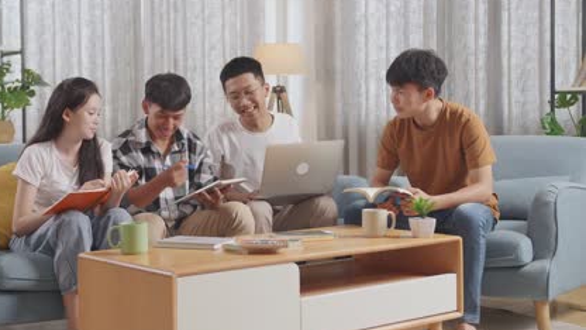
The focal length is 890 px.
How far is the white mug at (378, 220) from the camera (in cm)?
271.3
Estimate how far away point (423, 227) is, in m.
2.684
